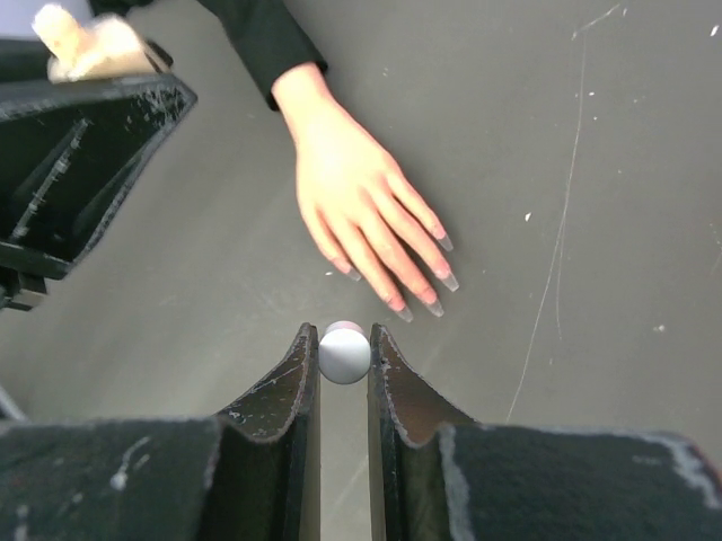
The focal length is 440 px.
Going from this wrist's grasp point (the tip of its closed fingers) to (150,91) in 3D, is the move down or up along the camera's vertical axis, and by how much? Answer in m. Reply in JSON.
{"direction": "up", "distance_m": 0.083}

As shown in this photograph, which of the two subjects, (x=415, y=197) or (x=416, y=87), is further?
(x=416, y=87)

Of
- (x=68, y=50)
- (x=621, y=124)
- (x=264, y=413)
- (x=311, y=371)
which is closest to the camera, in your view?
(x=264, y=413)

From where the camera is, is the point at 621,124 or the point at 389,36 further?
the point at 389,36

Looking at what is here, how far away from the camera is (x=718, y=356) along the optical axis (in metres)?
0.272

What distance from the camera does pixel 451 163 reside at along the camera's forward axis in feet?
1.163

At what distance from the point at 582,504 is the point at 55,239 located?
180mm

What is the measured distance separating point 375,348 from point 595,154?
283 mm

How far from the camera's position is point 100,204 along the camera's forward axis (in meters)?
0.163

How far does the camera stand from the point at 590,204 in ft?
1.034

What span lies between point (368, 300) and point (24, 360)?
0.375 metres

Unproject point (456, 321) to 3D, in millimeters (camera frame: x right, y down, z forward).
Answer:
(70, 35, 326)

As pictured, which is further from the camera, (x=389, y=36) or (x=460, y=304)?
(x=389, y=36)

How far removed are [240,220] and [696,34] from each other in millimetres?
386

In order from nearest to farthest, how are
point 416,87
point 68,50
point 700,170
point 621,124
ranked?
point 68,50, point 700,170, point 621,124, point 416,87

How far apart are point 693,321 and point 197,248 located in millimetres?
393

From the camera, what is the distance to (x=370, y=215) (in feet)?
1.070

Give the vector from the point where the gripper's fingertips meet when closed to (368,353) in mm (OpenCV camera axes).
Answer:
(6, 2, -27)

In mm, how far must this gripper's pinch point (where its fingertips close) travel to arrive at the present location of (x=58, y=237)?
111

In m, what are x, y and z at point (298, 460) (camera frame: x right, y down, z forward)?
(-0.009, 0.027, 0.063)

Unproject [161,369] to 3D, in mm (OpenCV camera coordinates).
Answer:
(-179, 86, 396)

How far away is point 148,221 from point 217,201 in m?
0.080

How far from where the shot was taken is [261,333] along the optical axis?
1.225 ft

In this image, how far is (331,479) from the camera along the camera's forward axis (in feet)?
1.077

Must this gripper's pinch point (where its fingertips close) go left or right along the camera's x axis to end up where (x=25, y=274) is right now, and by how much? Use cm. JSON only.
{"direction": "left", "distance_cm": 11.6}

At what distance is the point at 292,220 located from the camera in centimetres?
38.8

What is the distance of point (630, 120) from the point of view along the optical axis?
0.320 m
